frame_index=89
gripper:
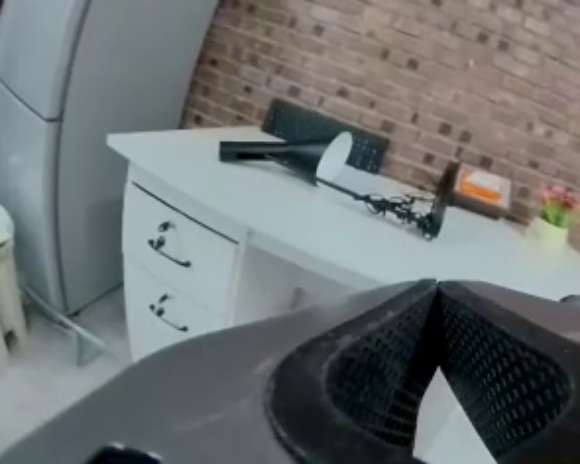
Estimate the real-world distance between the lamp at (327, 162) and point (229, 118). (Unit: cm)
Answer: 58 cm
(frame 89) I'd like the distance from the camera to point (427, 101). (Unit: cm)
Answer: 81 cm
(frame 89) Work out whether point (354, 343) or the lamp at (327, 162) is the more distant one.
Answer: the lamp at (327, 162)
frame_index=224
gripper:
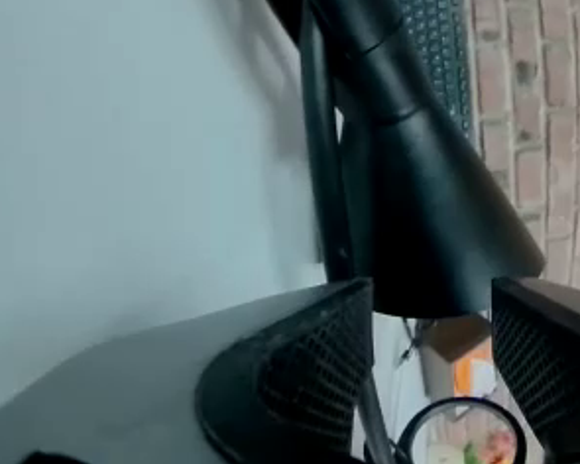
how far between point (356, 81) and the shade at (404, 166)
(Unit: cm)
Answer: 4 cm
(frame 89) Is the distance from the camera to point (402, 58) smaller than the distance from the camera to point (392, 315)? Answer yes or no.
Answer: no
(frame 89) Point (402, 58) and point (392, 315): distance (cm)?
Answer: 95 cm
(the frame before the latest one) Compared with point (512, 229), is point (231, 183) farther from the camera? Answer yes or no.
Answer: no
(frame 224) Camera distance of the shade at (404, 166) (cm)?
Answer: 11 cm
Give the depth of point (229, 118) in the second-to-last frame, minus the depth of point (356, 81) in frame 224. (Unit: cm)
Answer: 102 cm
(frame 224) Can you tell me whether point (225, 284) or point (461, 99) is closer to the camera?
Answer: point (225, 284)
